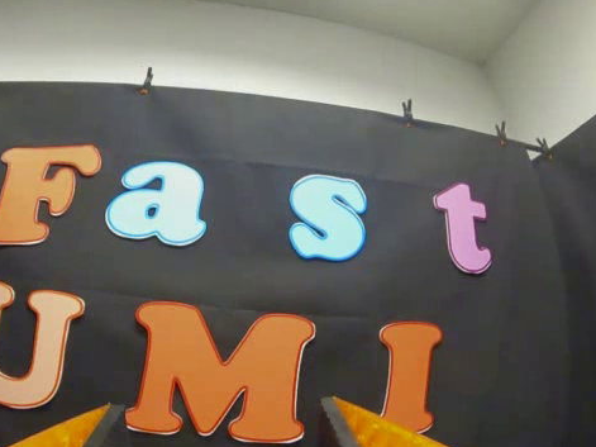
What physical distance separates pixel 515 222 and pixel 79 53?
2.370 metres

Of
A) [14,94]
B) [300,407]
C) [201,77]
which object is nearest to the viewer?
[300,407]

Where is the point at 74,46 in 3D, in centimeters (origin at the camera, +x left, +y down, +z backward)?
(128.8, -123.6, -194.0)

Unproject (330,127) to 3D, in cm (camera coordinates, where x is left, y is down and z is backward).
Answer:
(-9.0, -27.3, -99.7)

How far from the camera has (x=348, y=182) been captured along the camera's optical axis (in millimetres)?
902

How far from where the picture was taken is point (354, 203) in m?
0.877

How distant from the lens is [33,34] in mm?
1892

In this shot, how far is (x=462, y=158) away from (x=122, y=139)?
882mm

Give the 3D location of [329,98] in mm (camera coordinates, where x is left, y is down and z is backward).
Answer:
(-201, -792, -2180)

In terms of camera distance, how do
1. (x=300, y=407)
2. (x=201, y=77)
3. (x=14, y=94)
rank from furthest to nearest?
(x=201, y=77) → (x=14, y=94) → (x=300, y=407)

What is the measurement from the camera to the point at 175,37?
2.094m

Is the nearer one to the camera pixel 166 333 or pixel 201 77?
pixel 166 333

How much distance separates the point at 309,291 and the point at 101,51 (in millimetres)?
2120

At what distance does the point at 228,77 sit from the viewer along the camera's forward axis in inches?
82.04

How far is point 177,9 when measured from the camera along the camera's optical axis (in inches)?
84.55

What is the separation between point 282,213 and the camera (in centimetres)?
82.8

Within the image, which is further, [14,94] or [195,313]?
[14,94]

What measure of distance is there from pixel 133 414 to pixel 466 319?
67.9 cm

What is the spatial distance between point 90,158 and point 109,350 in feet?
1.606

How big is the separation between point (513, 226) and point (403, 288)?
15.92 inches

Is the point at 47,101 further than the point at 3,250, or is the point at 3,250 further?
the point at 47,101

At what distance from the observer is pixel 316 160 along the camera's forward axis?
92.9cm

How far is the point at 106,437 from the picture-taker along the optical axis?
0.106 metres
